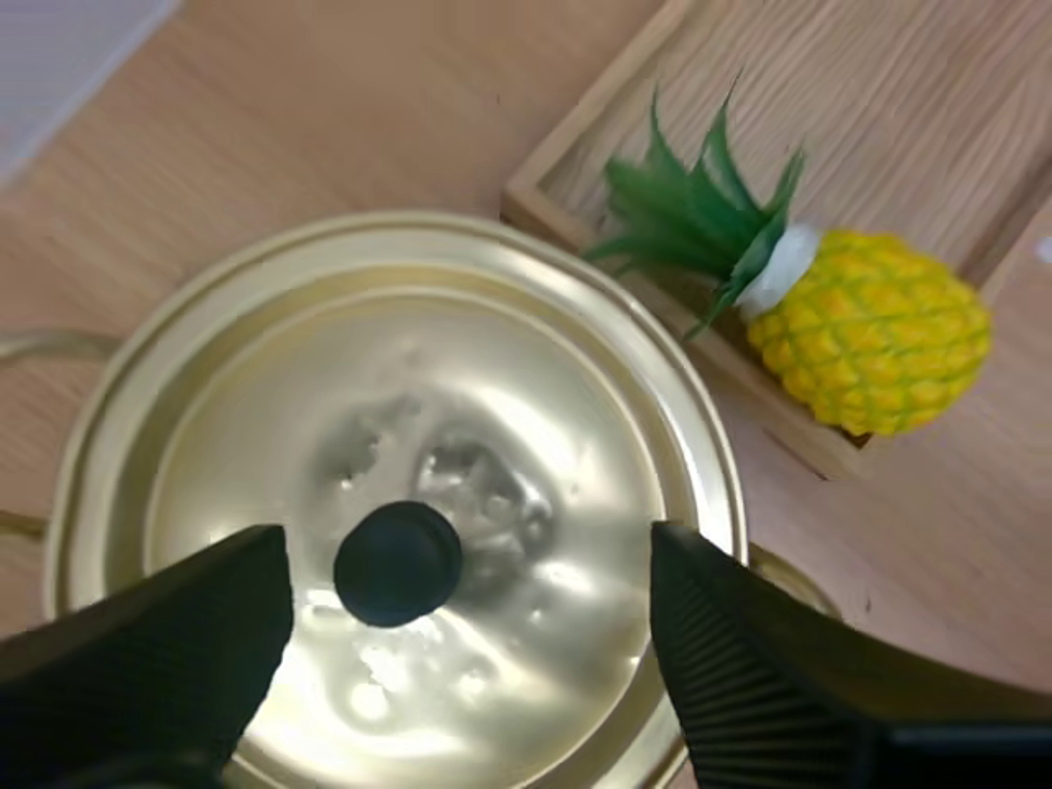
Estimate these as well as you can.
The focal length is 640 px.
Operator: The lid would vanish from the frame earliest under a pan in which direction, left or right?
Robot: right
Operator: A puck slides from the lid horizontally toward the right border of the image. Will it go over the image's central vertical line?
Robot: yes
